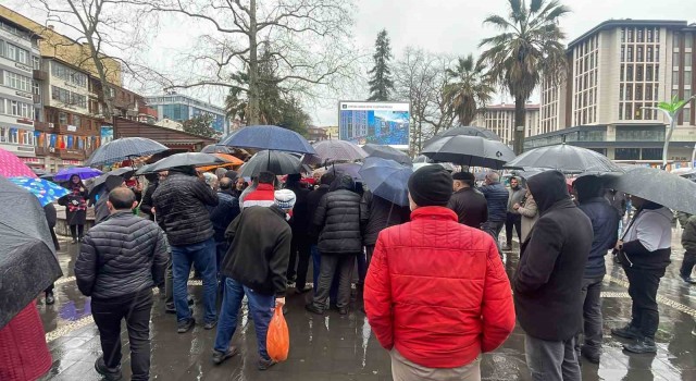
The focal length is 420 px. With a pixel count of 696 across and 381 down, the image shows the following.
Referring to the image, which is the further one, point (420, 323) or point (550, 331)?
point (550, 331)

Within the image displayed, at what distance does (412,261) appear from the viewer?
2090mm

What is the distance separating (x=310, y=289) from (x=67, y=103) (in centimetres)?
5519

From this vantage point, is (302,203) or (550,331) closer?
(550,331)

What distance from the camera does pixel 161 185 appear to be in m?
4.87

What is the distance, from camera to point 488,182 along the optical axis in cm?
782

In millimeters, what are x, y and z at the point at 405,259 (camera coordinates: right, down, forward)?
(283, 342, 2105)

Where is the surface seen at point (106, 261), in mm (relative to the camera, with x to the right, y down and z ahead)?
(-1913, 563, 3357)

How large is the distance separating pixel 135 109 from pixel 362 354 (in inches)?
2799

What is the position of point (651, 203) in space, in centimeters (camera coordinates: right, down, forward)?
(313, 13, 437)

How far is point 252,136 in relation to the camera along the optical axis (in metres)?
5.69

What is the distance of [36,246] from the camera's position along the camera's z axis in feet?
4.50

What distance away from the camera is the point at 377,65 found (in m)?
49.2

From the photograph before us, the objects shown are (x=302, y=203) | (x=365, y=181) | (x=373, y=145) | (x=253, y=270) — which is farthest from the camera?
(x=373, y=145)

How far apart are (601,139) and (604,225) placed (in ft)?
238

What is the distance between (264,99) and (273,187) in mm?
17778

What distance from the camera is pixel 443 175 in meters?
2.16

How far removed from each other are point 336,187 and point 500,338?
3726mm

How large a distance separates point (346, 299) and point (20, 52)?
186 ft

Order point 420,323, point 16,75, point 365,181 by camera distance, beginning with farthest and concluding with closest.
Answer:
point 16,75 → point 365,181 → point 420,323

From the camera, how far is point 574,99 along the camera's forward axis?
7588 cm

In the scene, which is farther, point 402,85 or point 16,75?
point 16,75

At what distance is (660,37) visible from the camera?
6550 centimetres
